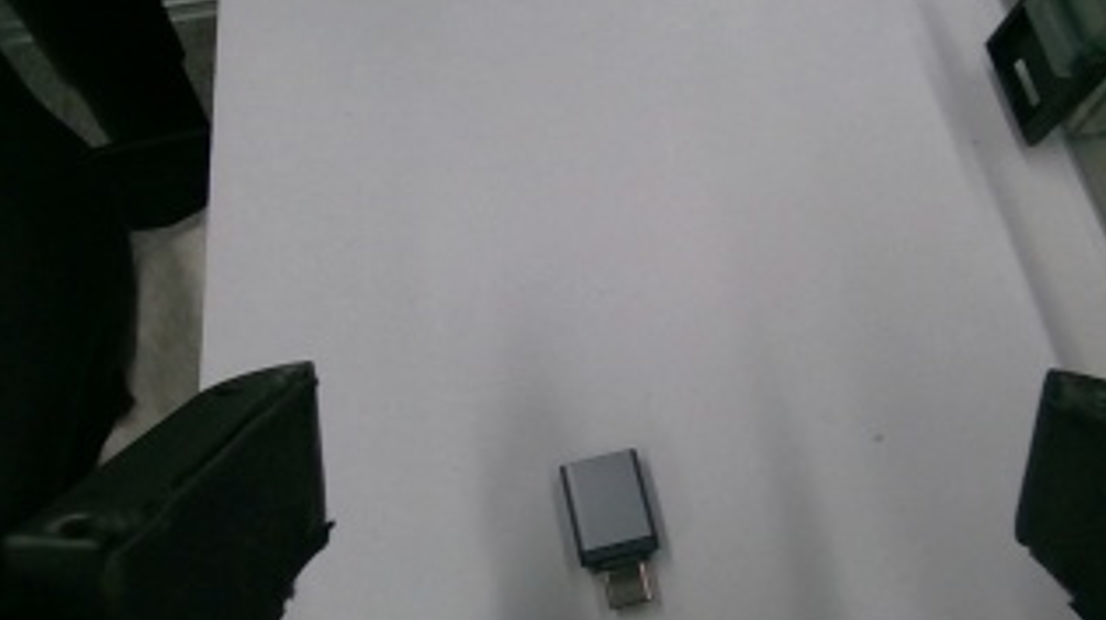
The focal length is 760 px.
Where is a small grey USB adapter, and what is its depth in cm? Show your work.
Position in the image: (607, 499)
Endpoints: (597, 456), (630, 603)
Span in the image = √((630 − 597)² + (603 − 456)²) = 151 px
Real span ≈ 2.6 cm
Depth = focal length × real span / span in the image = 760 × 2.6 / 151 = 13.1 cm
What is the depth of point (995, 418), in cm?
14.4
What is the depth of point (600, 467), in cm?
13.7
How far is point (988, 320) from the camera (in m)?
0.151
